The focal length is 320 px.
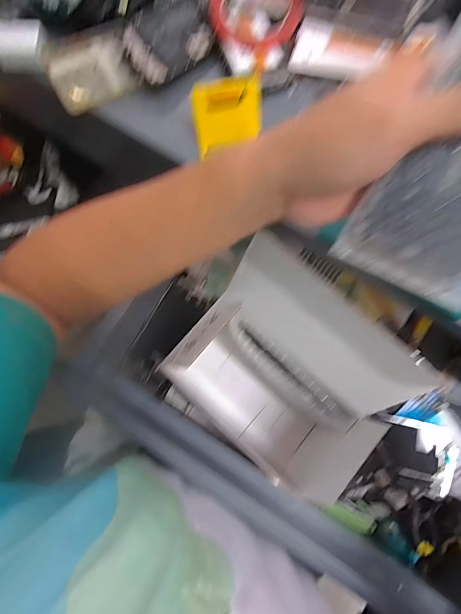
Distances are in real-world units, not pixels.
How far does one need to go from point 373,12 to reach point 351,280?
0.32 meters

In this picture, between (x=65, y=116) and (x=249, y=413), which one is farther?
(x=65, y=116)

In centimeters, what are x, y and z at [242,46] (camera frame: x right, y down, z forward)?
(1.4, -30.5, 37.9)

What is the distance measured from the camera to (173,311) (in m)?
0.48

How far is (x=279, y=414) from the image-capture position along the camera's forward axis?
0.44 meters

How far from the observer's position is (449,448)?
42.7cm

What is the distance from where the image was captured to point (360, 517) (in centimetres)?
42.2

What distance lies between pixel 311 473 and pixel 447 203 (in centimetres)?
36.2

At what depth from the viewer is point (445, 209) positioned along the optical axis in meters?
0.19

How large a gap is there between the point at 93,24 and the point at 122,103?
9.3 centimetres

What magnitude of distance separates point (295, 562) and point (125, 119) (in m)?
0.54

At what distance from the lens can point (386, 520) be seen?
1.392 ft

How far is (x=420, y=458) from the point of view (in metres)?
0.43

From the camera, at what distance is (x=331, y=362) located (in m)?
0.32

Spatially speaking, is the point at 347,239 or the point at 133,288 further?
the point at 133,288

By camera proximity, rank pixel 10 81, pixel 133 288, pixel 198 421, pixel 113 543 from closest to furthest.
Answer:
1. pixel 113 543
2. pixel 133 288
3. pixel 198 421
4. pixel 10 81

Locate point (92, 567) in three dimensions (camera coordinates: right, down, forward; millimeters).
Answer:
(-80, 152, 189)

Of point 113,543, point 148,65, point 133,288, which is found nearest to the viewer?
point 113,543

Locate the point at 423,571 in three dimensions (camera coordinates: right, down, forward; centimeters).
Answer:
(24.8, 33.9, 41.6)

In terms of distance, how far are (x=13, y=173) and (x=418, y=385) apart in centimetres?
88.0

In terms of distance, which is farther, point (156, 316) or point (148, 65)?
point (156, 316)

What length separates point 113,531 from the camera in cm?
21.7

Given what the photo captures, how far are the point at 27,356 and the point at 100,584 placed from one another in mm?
163
